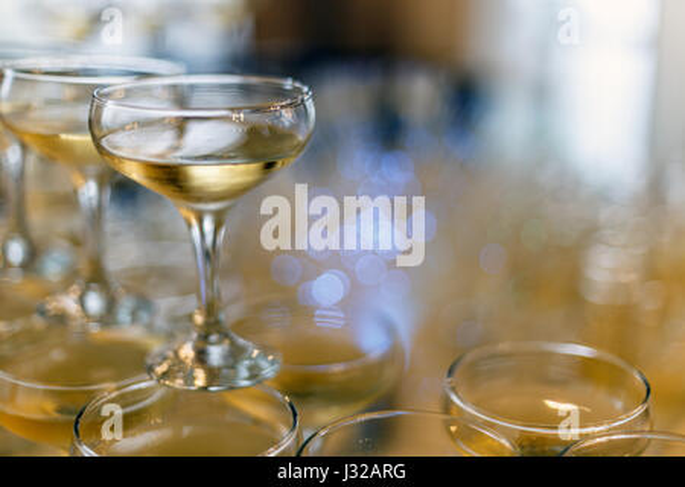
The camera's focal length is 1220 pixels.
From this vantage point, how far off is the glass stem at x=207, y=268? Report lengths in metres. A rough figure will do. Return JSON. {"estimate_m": 0.56}
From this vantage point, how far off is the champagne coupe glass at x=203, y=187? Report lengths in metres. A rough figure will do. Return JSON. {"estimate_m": 0.51}
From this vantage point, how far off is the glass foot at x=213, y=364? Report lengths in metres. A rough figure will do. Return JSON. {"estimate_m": 0.53}
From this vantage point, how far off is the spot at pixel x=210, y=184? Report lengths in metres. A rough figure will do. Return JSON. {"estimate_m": 0.51}
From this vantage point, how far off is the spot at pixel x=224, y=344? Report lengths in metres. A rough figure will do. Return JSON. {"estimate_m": 0.55}
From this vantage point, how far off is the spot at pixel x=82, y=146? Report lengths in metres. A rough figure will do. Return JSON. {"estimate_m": 0.60}
